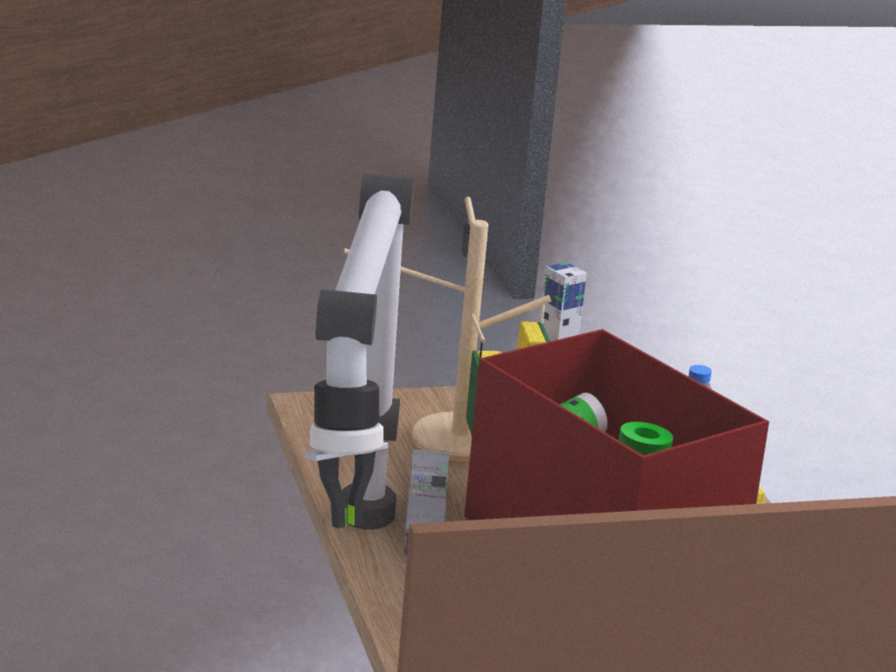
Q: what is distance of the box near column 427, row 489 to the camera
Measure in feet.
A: 8.5 feet
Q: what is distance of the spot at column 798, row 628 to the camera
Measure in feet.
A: 7.5 feet
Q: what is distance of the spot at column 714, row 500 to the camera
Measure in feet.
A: 8.0 feet
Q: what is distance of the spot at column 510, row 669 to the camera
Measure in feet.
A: 7.2 feet
